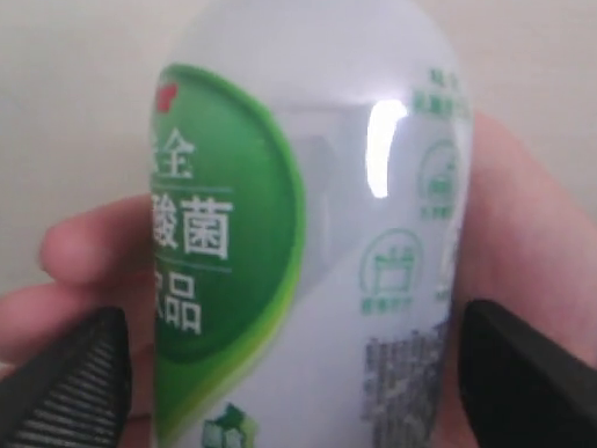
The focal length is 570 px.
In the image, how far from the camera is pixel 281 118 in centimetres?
8.5

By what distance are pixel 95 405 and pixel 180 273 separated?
24 mm

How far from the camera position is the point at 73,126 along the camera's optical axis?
0.222 meters

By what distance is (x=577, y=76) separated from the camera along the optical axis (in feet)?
0.671

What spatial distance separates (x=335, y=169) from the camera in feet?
0.282

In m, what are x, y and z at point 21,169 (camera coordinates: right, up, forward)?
(-0.109, 0.021, 0.223)

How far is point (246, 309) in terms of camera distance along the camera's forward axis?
0.090 m

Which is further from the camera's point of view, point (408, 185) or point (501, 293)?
point (501, 293)

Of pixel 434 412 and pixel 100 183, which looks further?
pixel 100 183

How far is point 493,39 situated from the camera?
0.207 meters

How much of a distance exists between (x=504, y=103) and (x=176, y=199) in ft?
0.501

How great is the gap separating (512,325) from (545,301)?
0.019 metres

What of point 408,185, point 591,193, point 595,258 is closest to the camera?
point 408,185

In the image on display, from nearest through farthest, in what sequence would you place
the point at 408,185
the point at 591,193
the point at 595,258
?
the point at 408,185 < the point at 595,258 < the point at 591,193

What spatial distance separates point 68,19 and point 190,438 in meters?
0.188

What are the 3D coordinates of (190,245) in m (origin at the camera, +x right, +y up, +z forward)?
(-0.018, -0.004, 0.093)

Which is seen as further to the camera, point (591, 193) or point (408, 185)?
point (591, 193)

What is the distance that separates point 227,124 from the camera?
3.43 inches

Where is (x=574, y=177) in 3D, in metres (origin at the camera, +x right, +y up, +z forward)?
(0.097, 0.017, 0.204)

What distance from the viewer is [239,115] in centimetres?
8.6

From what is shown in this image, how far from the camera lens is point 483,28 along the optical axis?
20.8 cm

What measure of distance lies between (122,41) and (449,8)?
0.413ft

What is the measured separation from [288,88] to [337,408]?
0.164 feet
